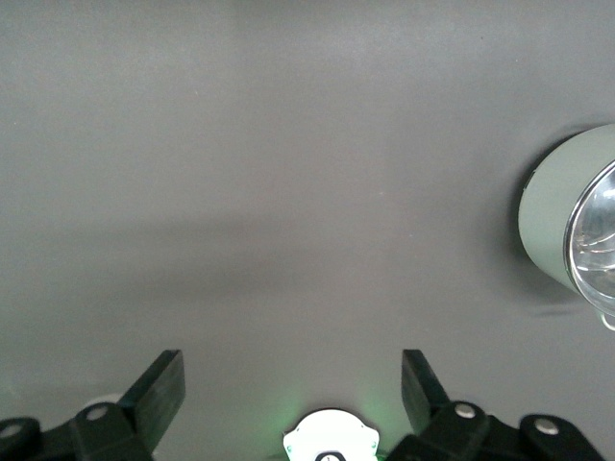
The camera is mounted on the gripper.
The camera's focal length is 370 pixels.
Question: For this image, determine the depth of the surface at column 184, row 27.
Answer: 49.3 centimetres

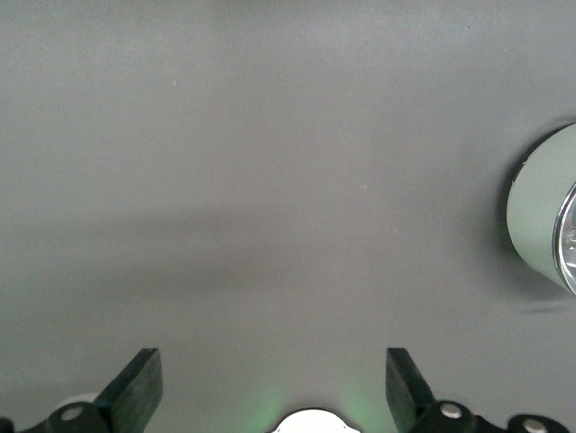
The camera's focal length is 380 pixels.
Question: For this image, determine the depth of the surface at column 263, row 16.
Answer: 50.2 centimetres

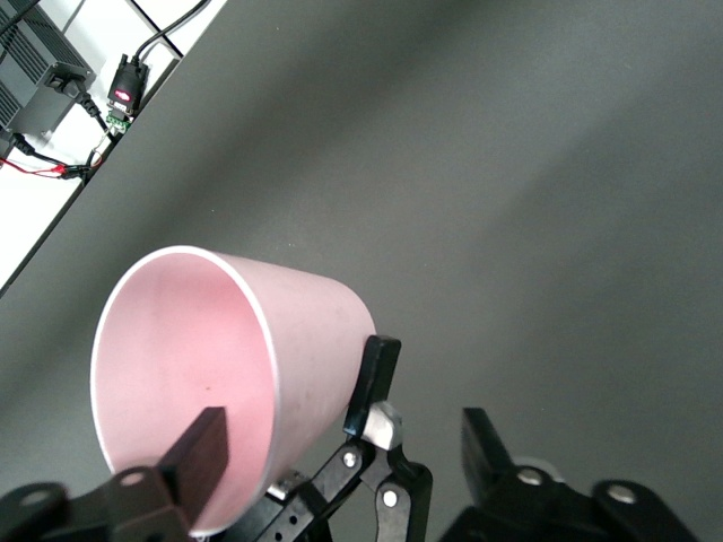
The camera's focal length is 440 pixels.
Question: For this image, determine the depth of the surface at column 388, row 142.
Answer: 46.3 centimetres

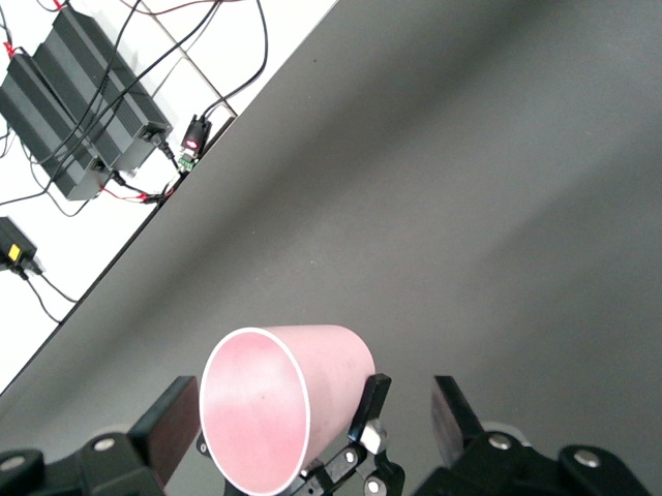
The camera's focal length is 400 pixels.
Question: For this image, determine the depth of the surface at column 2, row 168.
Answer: 78.4 centimetres

